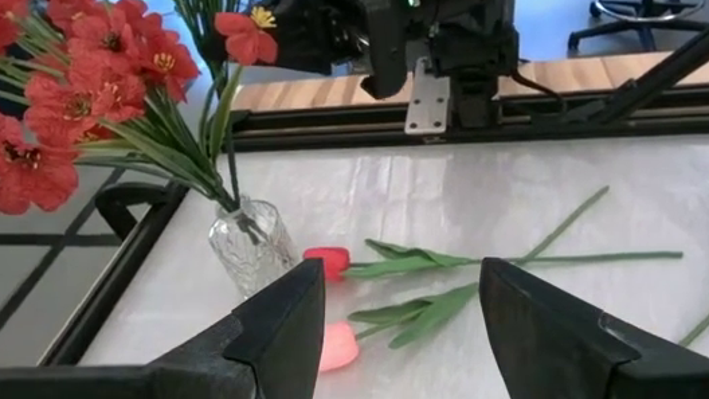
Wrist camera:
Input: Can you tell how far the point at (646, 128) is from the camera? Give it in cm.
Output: The z-distance from the camera to the point at (646, 128) is 47.1 cm.
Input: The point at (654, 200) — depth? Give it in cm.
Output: From the look of it, the point at (654, 200) is 40.9 cm from the camera.
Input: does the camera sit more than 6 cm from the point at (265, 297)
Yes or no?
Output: yes
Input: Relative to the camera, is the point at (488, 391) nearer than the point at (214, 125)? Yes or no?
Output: no
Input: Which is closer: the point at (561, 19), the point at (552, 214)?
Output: In the comparison between the point at (561, 19) and the point at (552, 214), the closer to the camera is the point at (552, 214).
